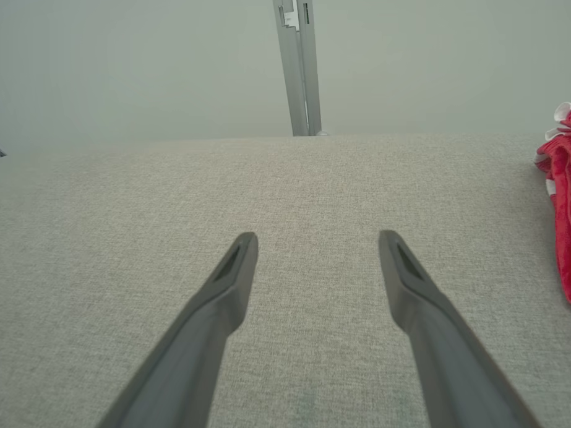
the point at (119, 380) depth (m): 0.180
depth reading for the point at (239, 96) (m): 0.725
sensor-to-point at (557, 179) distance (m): 0.192
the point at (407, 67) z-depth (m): 0.615
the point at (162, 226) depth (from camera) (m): 0.284
